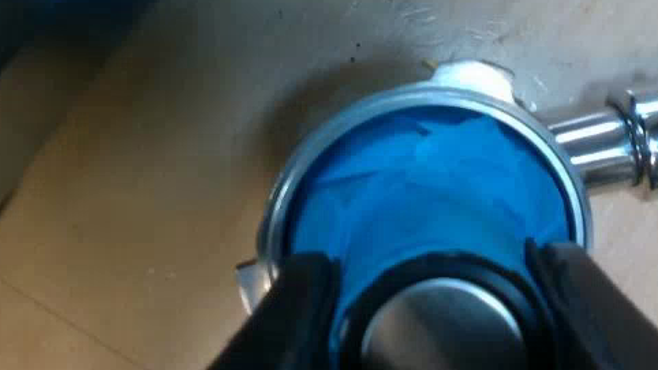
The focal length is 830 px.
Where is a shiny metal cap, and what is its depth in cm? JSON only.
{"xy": [444, 354], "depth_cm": 8.5}
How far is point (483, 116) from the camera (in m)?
0.143
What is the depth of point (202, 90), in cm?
17.8
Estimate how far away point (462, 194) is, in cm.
11.9
